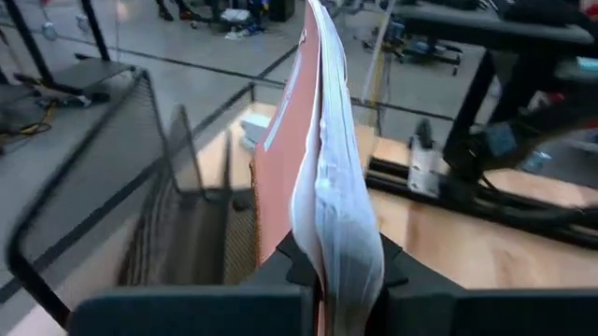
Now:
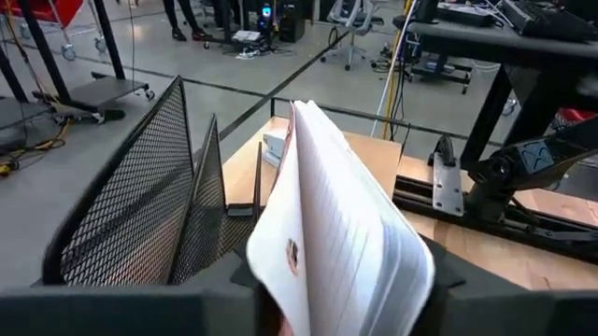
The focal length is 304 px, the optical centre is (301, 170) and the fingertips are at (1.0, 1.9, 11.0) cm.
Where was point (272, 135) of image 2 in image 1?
[250, 122]
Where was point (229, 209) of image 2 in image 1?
[205, 193]
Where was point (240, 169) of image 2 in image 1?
[218, 154]
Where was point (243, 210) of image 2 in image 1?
[217, 194]
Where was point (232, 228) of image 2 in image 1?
[207, 211]
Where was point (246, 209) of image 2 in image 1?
[221, 193]
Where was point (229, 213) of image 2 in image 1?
[205, 197]
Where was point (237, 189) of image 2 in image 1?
[214, 175]
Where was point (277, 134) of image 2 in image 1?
[256, 121]
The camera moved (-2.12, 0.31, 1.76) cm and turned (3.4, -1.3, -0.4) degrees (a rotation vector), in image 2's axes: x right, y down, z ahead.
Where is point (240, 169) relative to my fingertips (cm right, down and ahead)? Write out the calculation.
In image 1: (218, 154)
Lens distortion: small, but the point shifts too little to triangulate reliably
Estimated depth ~ 36.2 cm
Right of the camera = (x - centre x) * depth / focal length = (240 - 301) * 36.2 / 304 = -7.3 cm
Down from the camera = (y - centre y) * depth / focal length = (169 - 170) * 36.2 / 304 = -0.1 cm
From the fingertips = (right, down, depth) - fingertips = (-7.3, -0.1, 36.2) - (1.0, 1.9, 11.0) = (-8.3, -2.0, 25.2) cm
Would the fingertips close on that exact spot? no
